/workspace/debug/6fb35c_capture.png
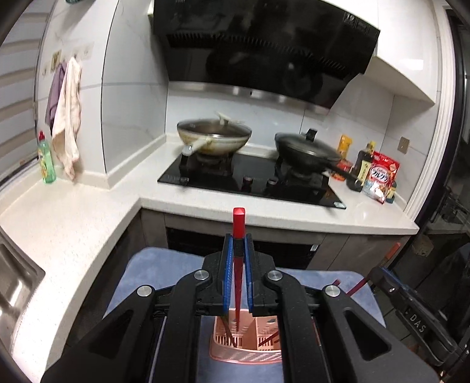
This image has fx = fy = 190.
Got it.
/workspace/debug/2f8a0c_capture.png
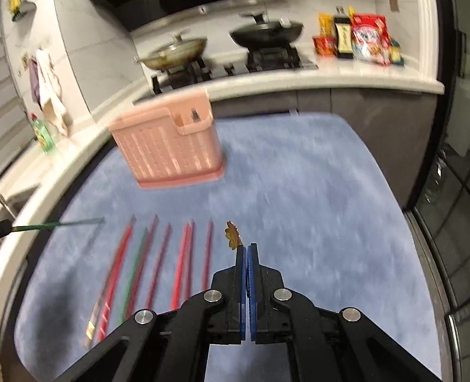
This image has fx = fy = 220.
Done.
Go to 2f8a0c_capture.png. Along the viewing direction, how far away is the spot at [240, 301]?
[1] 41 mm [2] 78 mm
2
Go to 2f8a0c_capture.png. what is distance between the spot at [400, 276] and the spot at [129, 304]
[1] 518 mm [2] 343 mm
2
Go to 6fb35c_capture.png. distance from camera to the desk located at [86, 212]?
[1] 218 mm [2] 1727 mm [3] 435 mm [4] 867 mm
3
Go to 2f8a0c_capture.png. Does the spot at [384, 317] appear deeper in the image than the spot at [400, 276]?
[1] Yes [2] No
2
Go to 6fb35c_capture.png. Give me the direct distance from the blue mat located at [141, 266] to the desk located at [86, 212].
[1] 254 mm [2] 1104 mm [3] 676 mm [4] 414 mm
1
